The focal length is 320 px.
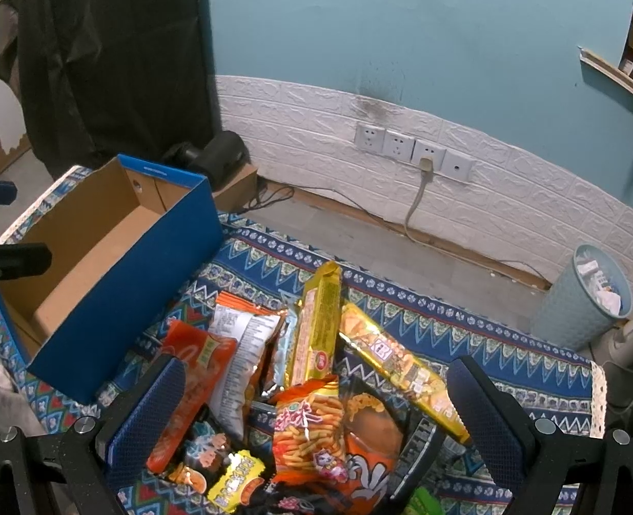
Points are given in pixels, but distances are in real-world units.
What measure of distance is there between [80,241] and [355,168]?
0.766 m

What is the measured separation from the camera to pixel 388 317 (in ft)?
1.247

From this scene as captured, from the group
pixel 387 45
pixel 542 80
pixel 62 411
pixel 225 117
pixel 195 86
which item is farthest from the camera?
pixel 225 117

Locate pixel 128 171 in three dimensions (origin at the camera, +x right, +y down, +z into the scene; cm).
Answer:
(-31.6, -14.9, 45.4)

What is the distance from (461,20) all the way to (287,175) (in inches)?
29.78

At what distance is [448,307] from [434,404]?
13.3 centimetres

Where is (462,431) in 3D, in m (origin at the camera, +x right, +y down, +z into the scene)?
(0.156, 0.183, 0.274)

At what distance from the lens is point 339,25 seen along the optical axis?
0.644m

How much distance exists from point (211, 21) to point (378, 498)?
3.789 feet

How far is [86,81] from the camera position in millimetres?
519

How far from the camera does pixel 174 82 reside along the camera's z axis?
76.5 cm

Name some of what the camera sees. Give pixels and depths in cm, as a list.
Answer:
- empty blue cardboard box (126, 266): 29.1 cm
- orange stick-snack bag (310, 431): 20.9 cm
- long gold pack (318, 323): 32.6 cm
- light blue waste bin (587, 292): 53.2 cm

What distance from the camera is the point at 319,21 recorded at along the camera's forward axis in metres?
0.654

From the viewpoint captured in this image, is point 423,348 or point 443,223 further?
point 443,223

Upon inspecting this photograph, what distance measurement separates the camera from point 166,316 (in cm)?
35.2

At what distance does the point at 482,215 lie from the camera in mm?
831

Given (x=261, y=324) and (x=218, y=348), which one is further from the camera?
(x=261, y=324)

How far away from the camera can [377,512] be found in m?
0.227
